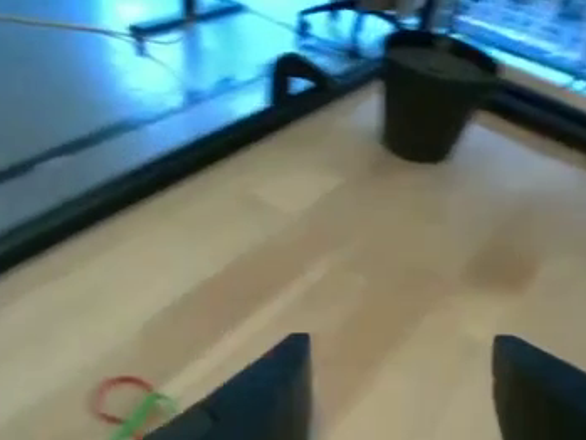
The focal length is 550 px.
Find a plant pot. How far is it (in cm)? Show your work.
Location: (440, 73)
Edge pixels: (437, 162), (440, 36)
Size in pixels = sqrt((440 - 437)**2 + (162 - 36)**2) = 126 px
True size ~ 12.4 cm
Depth = focal length * true size / size in pixels = 550 * 12.4 / 126 = 54.1 cm
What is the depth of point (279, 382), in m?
0.081
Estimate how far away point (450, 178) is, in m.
0.554
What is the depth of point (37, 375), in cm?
32.1
